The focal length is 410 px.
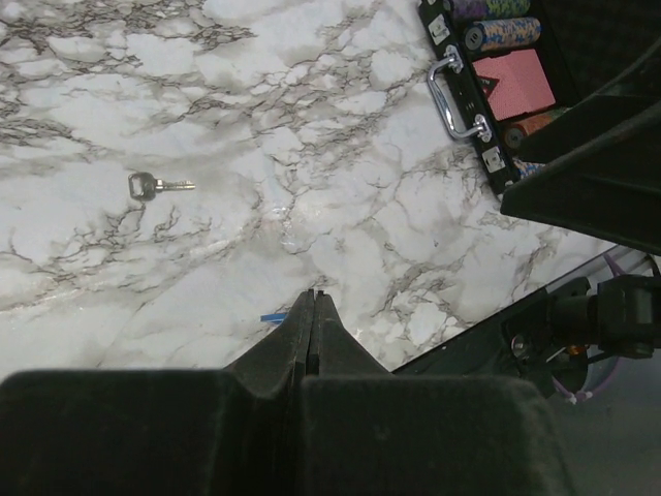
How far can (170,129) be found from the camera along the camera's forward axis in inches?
14.17

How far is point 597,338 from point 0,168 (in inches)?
24.21

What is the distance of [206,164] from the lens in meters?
0.369

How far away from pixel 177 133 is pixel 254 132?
0.240 ft

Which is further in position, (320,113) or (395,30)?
(395,30)

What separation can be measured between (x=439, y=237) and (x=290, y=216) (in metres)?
0.191

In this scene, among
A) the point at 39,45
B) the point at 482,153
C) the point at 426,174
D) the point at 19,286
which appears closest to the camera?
the point at 19,286

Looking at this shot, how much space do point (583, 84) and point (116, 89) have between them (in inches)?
25.11

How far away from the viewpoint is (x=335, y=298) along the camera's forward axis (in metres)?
0.406

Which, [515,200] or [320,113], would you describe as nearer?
[515,200]

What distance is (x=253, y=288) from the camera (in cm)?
36.9

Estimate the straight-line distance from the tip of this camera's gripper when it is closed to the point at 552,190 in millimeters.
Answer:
116

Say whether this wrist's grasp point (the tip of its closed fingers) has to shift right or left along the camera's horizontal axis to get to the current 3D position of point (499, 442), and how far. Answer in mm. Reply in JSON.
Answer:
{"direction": "right", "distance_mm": 19}

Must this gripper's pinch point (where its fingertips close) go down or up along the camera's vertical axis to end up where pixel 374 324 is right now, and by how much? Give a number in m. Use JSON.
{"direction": "down", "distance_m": 0.056}

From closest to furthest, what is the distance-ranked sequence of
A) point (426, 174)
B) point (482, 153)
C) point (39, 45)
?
point (39, 45), point (426, 174), point (482, 153)

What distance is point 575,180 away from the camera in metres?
0.170

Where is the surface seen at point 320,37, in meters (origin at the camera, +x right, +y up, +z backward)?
(-0.014, 0.245, -0.457)

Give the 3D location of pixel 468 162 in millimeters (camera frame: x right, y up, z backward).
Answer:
(179, 119, -534)

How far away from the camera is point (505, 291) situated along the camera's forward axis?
0.523 m

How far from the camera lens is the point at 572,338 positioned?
20.12 inches

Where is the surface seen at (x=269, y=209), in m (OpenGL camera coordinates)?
(-0.062, 0.042, -0.390)

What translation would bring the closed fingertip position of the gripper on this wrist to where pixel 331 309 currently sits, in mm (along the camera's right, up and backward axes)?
(6, 1, 20)

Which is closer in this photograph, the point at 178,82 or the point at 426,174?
the point at 178,82

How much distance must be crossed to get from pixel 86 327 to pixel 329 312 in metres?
0.262

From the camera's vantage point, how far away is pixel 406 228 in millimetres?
465

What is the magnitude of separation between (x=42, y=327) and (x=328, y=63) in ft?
1.235

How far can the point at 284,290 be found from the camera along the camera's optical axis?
15.07 inches
